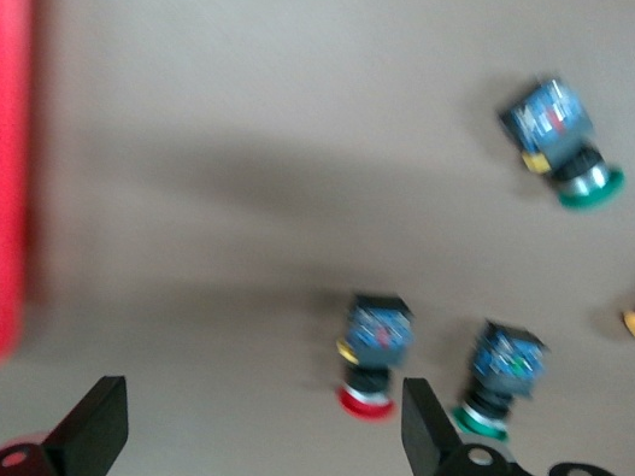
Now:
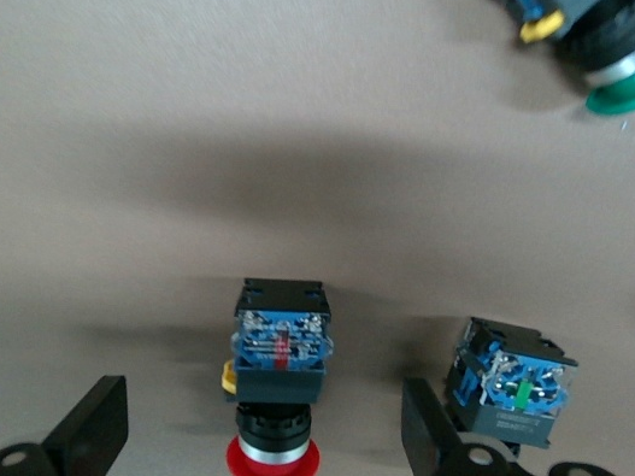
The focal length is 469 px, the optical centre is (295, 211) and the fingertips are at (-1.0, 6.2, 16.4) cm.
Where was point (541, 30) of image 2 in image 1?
[537, 166]
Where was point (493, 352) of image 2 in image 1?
[501, 340]
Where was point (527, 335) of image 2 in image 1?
[520, 331]
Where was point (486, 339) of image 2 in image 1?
[495, 332]
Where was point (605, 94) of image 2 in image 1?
[570, 198]
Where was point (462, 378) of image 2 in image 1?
[480, 357]
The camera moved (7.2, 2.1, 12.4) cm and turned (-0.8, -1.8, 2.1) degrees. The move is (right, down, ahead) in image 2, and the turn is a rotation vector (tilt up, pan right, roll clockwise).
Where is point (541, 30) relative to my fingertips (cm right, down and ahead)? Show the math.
Same point in image 1: (537, 166)
Lens distortion: small
Corrected for the turn = (537, 166) rotated by (0.8, 1.8, -2.1) degrees = (554, 149)
Shift in y = 149 − 30 = 119 px
Pixels from centre = 149 − 211 = -62 px
Depth = (focal length × move down − pixels from centre × move ahead) ÷ shift = (469 × 2.1 − (-62) × 12.4) ÷ 119 = (984.9 − (-768.8)) ÷ 119 = 1753.7 ÷ 119 = 14.7 cm
Right of the camera = (x − centre x) × depth ÷ focal length = (541 − 295) × 14.7 ÷ 469 = 7.7 cm
Down from the camera = (y − centre y) × depth ÷ focal length = (30 − 211) × 14.7 ÷ 469 = -5.7 cm
From the fingertips = (right, down, depth) − fingertips = (7.7, -5.7, 14.7) − (-1.0, 6.2, 16.4) = (8.7, -11.9, -1.7) cm
Would closing now pinch that exact spot? no
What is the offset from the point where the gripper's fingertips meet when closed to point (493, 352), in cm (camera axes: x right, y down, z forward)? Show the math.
Same point in image 1: (501, 340)
Lens distortion: small
Corrected for the turn = (501, 340) rotated by (0.8, 1.8, -2.1) degrees = (523, 327)
Shift in x = 523 − 493 = 30 px
Pixels from centre = 523 − 295 = 228 px
Depth = (focal length × move right − pixels from centre × move ahead) ÷ shift = (469 × 7.2 − 228 × 12.4) ÷ 30 = (3376.8 − 2827.2) ÷ 30 = 549.6 ÷ 30 = 18.3 cm
Right of the camera = (x − centre x) × depth ÷ focal length = (493 − 295) × 18.3 ÷ 469 = 7.7 cm
Down from the camera = (y − centre y) × depth ÷ focal length = (352 − 211) × 18.3 ÷ 469 = 5.5 cm
From the fingertips = (right, down, depth) − fingertips = (7.7, 5.5, 18.3) − (-1.0, 6.2, 16.4) = (8.7, -0.7, 1.9) cm
Would closing now pinch that exact spot? no
